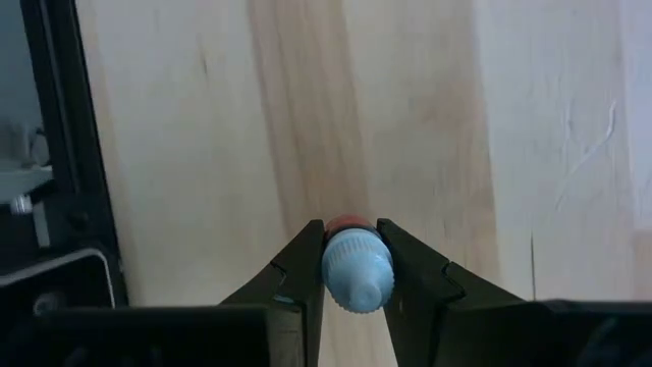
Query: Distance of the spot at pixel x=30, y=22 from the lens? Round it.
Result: That's 12cm.
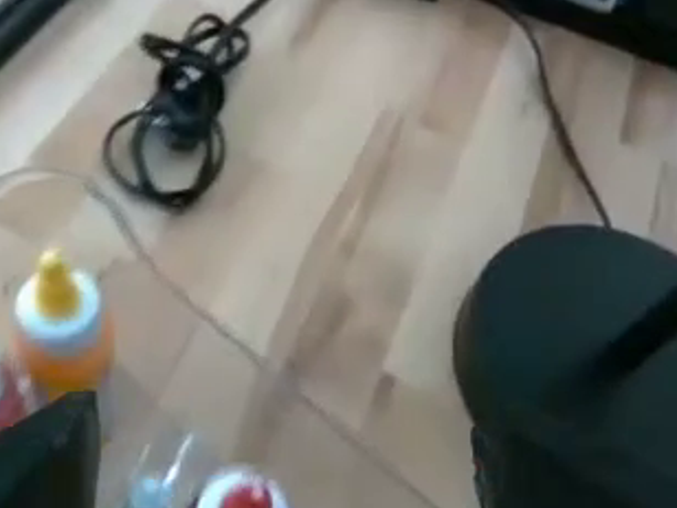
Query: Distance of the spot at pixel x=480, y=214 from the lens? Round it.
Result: That's 43cm.
